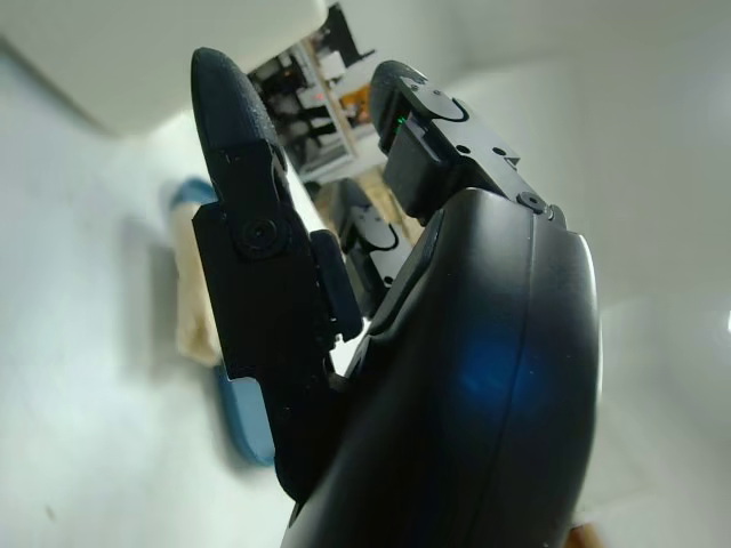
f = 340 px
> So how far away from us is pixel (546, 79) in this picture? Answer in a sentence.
Pixel (546, 79) sits about 3679 mm away.
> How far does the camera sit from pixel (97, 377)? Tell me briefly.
157 mm from the camera.
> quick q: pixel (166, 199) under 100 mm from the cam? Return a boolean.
False
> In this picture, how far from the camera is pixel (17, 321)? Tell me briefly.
Roughly 134 mm.
